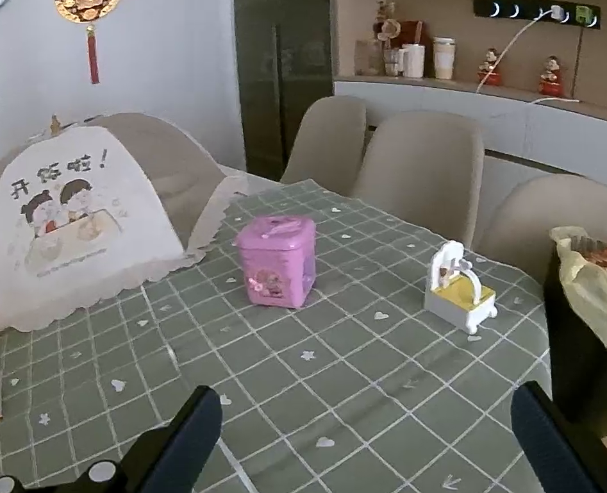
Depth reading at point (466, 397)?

Somewhere near 0.316 m.

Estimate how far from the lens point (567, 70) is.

1.023 m.

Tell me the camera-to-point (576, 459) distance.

Maybe 0.061 m.

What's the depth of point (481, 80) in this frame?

Maybe 1.252 m.

